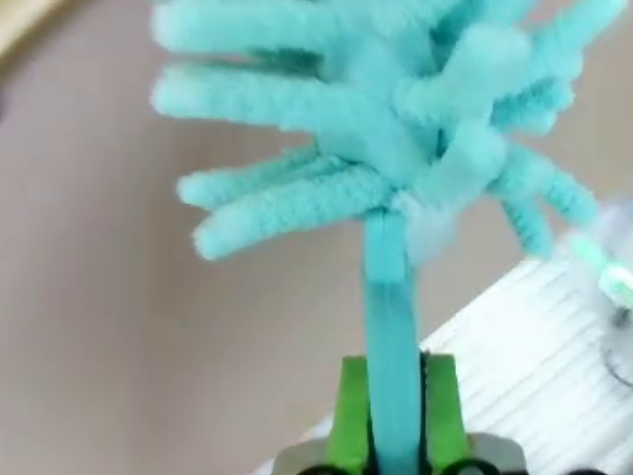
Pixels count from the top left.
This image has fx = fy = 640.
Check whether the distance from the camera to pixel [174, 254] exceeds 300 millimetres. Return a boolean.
true
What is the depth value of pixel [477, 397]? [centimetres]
77.9 centimetres
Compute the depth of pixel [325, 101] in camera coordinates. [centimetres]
11.2 centimetres
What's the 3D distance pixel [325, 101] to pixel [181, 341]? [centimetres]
47.0 centimetres
